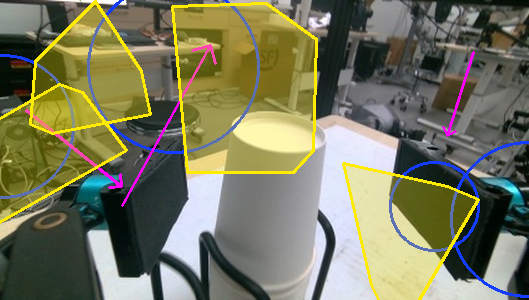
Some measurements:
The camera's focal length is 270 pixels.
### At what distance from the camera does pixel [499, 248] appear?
0.373 m

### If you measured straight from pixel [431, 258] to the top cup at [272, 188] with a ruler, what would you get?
0.316 m

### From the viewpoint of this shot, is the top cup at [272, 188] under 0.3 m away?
Yes

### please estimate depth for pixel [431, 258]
0.345 m

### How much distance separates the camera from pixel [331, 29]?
1.353 m

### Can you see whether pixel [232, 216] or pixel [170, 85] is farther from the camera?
Pixel [170, 85]

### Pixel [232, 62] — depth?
2.918 m

